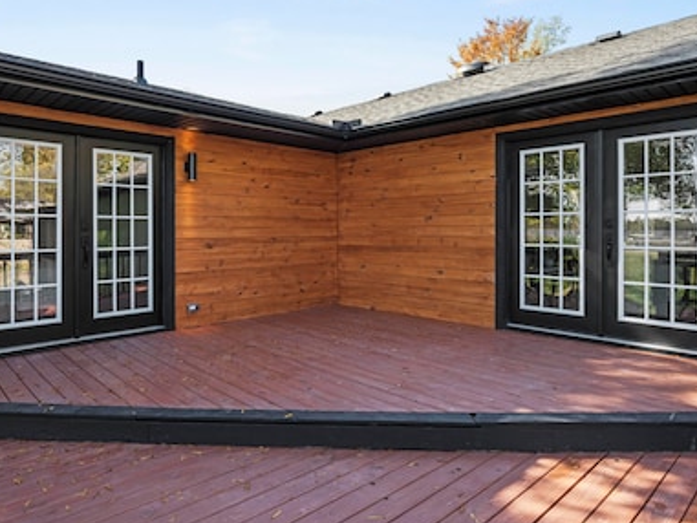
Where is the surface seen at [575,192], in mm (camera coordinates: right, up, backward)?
(2046, 637, -4917)

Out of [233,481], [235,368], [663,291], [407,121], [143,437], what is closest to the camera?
[233,481]

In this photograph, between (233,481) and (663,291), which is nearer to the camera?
(233,481)

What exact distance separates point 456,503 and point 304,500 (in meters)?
0.61

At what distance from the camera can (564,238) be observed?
16.4 feet

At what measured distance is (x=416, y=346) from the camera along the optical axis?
4517 millimetres

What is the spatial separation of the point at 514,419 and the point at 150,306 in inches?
142

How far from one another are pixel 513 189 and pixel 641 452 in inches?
121

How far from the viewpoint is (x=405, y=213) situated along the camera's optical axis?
6.07m

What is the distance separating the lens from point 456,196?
5.62 metres

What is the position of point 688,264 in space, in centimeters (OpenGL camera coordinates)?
(265, -1, -434)

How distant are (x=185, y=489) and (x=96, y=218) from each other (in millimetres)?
3085

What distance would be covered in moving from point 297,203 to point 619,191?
11.0 feet

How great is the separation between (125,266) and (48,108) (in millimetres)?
1536

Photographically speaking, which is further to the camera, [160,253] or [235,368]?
[160,253]

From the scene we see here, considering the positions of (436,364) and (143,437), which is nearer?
(143,437)

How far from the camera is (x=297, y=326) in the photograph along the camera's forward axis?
5328 mm

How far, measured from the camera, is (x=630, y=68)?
4081 millimetres

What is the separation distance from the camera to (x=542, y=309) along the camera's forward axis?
5.18 meters

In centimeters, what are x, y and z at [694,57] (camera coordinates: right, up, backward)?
(233, 139, -371)

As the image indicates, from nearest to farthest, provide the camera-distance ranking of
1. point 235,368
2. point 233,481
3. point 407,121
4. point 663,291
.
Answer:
point 233,481 < point 235,368 < point 663,291 < point 407,121

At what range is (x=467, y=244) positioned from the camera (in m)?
5.57

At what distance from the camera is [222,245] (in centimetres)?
548
